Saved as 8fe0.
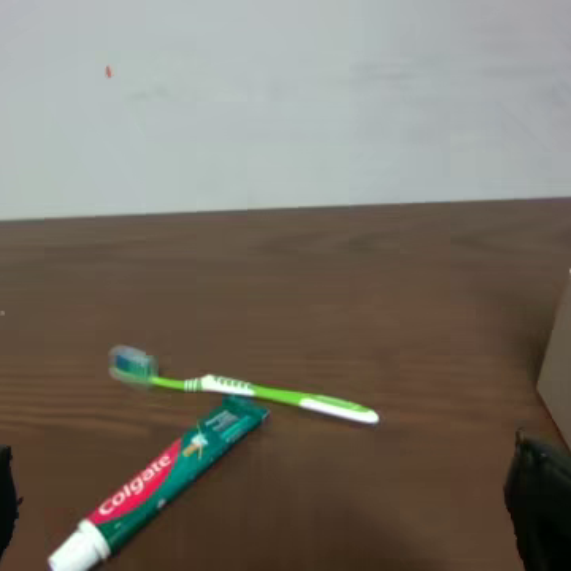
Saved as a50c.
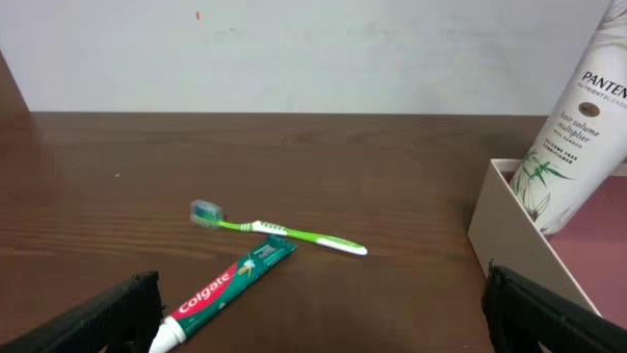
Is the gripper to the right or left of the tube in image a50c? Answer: left
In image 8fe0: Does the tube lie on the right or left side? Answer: left
